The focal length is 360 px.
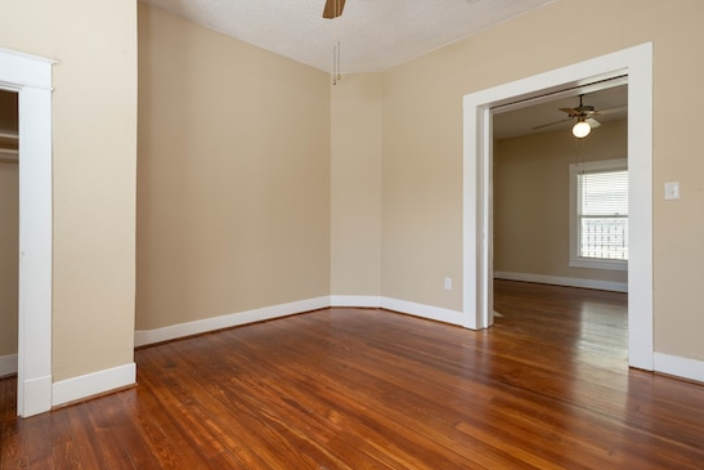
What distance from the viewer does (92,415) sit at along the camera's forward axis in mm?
1957

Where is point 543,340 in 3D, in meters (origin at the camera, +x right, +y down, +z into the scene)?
(1.69, 0.92, 3.23)

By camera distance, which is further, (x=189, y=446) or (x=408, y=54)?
(x=408, y=54)

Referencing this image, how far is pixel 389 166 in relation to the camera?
14.1 feet

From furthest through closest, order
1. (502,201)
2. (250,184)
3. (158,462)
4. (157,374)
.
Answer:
(502,201) → (250,184) → (157,374) → (158,462)

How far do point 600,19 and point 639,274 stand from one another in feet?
6.27

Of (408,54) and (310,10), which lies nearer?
(310,10)

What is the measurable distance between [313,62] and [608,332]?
412 centimetres

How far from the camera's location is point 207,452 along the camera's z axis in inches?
64.6

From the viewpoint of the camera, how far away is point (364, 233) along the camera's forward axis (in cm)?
441

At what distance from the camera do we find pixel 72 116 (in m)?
2.03

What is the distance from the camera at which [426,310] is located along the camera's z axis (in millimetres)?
3951

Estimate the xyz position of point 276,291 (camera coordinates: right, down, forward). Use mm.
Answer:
(-818, 604, 3944)

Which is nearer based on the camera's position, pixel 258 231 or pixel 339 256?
pixel 258 231

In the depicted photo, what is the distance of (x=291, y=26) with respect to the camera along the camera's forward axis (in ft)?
10.9

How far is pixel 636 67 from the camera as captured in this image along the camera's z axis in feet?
8.36

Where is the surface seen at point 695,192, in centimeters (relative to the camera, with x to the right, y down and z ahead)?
(223, -28, 236)

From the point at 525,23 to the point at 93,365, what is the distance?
13.4 ft

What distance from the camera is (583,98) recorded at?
15.8ft

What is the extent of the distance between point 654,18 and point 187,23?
12.0 ft

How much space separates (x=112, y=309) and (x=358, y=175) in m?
2.92

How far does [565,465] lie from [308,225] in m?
3.21

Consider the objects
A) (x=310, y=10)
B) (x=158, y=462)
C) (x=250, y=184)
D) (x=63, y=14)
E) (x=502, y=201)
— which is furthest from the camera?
(x=502, y=201)
